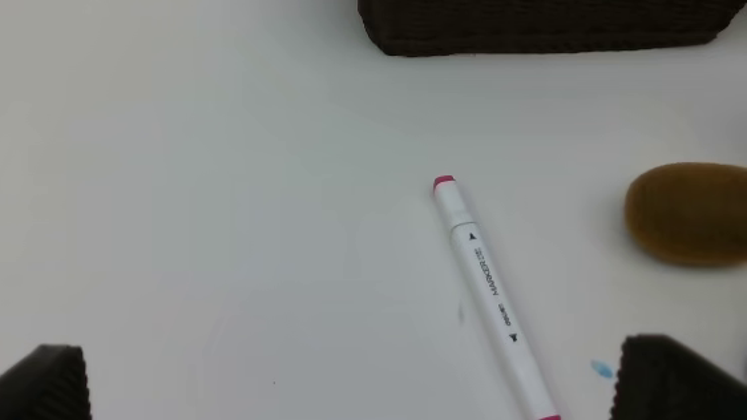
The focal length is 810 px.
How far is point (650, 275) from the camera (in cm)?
43.2
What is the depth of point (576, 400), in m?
0.385
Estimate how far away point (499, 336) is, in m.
0.394
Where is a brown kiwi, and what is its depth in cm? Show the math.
Pixel: (686, 208)
Edges: (685, 164), (685, 265)
Size in pixels = 265 - 164 = 101 px
True size ≈ 5.7 cm
Distance from the camera = focal length · true size / size in pixels = 810 · 5.7 / 101 = 45.7 cm
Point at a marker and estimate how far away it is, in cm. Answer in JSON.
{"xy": [500, 320], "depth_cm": 39.9}
